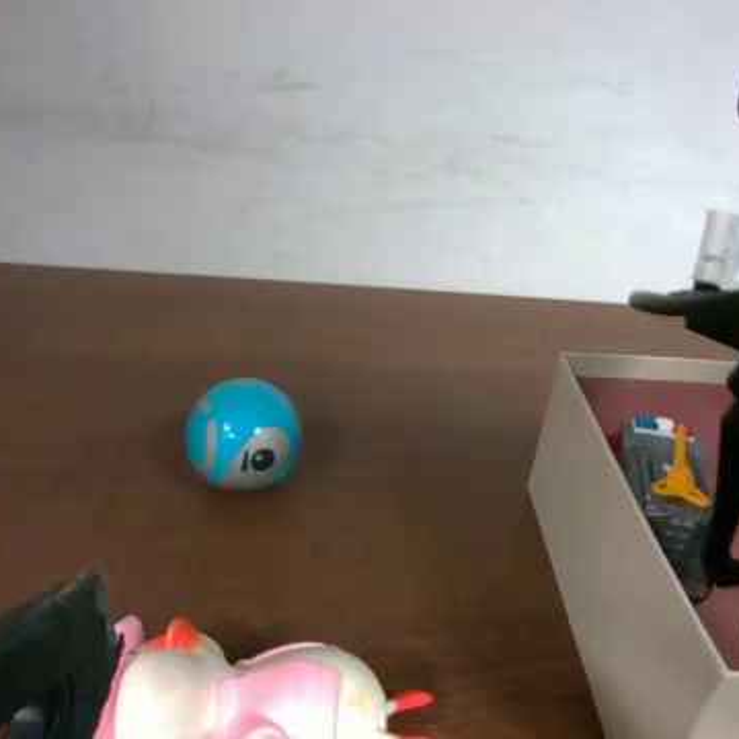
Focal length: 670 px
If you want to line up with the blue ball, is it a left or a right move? Left.
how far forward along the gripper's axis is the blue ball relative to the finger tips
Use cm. 21.6 cm.
